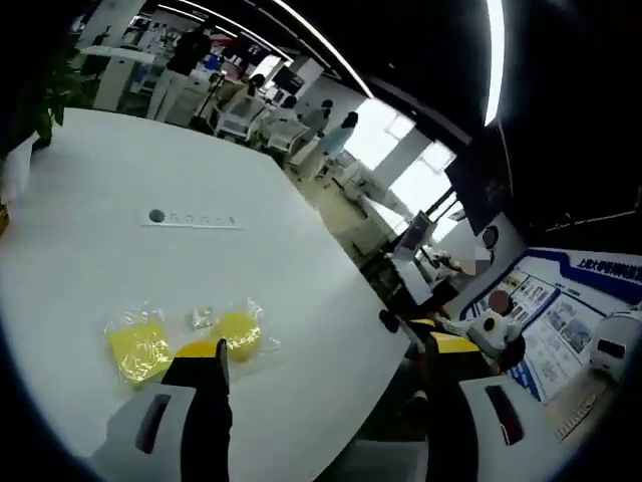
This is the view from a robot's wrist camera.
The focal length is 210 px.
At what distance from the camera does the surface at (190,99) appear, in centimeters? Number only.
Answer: 192
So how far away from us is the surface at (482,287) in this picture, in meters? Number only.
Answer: 3.55
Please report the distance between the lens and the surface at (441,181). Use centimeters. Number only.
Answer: 429
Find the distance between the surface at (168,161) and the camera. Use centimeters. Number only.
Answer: 49
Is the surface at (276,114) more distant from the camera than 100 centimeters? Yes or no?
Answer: Yes.
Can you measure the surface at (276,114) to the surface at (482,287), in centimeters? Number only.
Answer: 502
